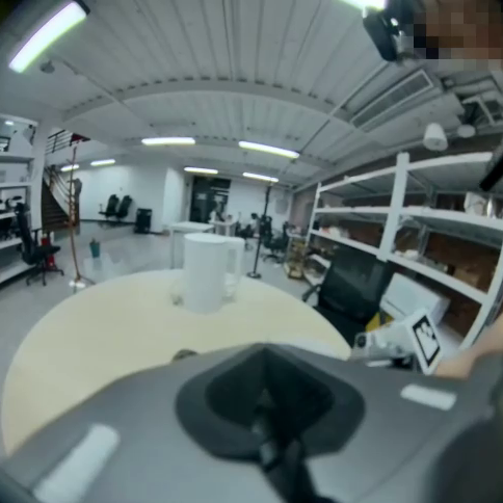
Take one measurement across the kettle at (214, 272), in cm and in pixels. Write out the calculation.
Real span ≈ 20.4 cm
Endpoints: (183, 271), (242, 274)
Apparent span = √((242 - 183)² + (274 - 271)²) = 59 px
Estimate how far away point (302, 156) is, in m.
3.410
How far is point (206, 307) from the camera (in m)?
0.493
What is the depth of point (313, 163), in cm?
346.7
